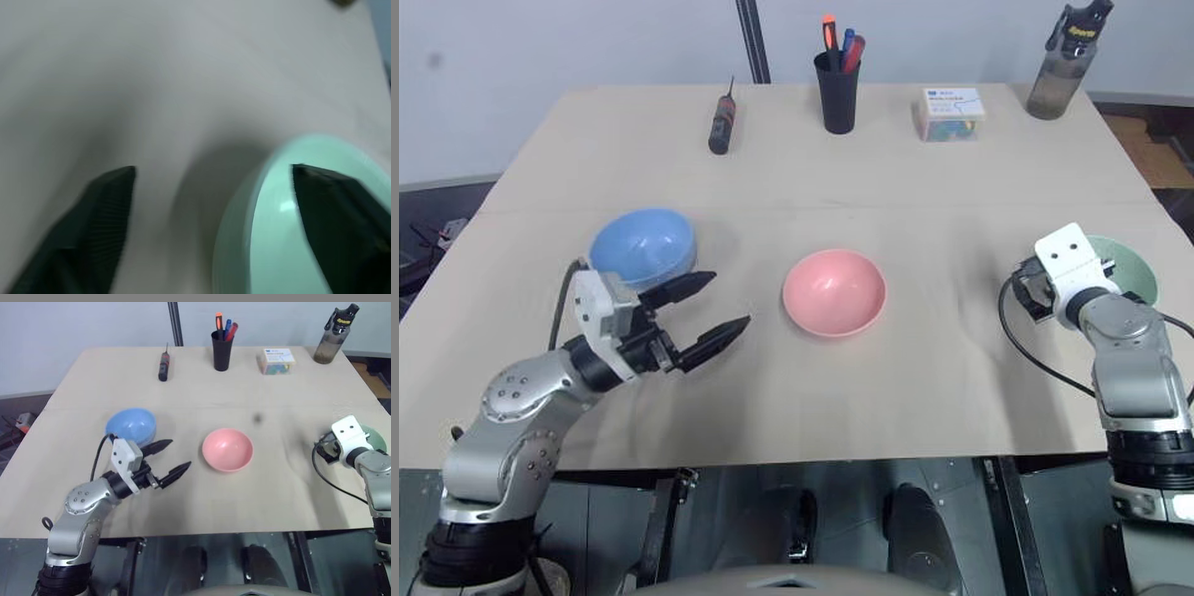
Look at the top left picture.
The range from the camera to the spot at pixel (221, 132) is 18 centimetres.
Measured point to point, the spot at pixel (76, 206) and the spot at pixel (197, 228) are 9 centimetres apart.
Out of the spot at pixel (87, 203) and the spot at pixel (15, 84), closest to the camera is the spot at pixel (87, 203).
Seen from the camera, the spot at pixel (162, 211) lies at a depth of 13 centimetres.
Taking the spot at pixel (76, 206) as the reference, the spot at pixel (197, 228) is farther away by 7 centimetres.
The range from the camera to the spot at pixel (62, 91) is 13 centimetres.
